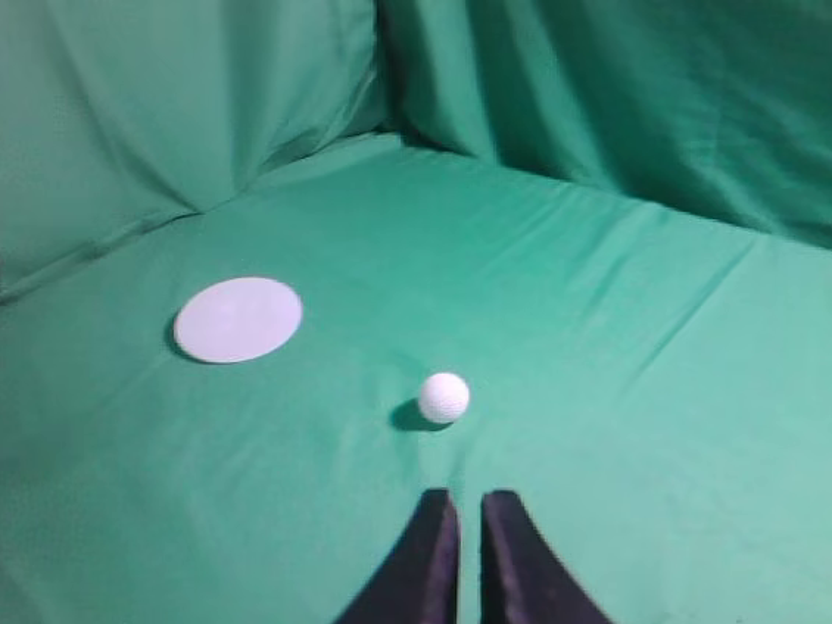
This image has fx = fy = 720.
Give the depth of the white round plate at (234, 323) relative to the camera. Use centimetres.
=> 71.6
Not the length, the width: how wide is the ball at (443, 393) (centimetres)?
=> 4.0
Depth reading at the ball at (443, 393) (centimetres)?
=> 56.3
